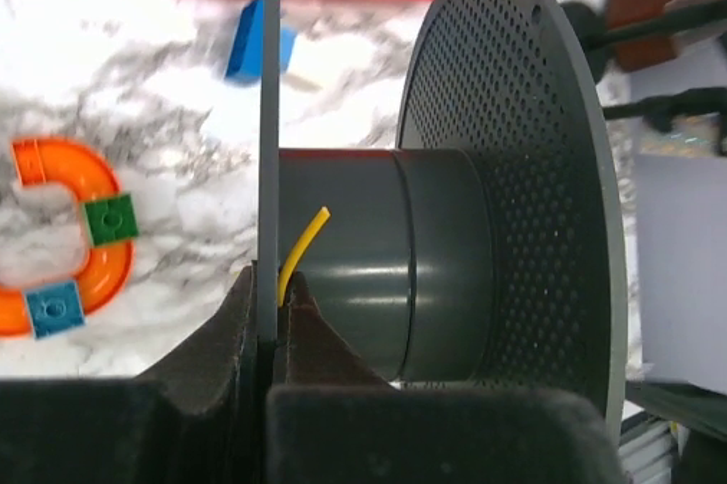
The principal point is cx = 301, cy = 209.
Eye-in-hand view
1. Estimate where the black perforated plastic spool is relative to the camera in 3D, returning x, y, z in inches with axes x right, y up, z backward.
(2.1, 1.3, -6.0)
